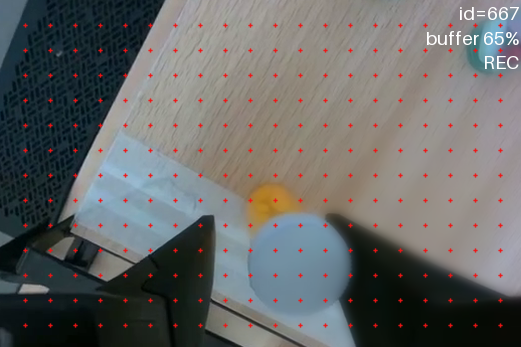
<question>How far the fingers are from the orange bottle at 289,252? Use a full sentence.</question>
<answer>From the fingertips, the distance to the orange bottle at 289,252 comes to 1.2 inches.</answer>
